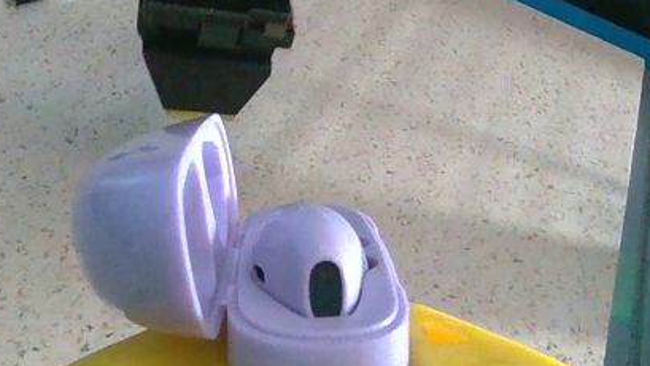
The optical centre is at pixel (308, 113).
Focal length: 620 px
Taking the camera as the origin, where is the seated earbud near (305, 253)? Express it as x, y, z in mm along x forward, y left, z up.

(64, 0, -14)

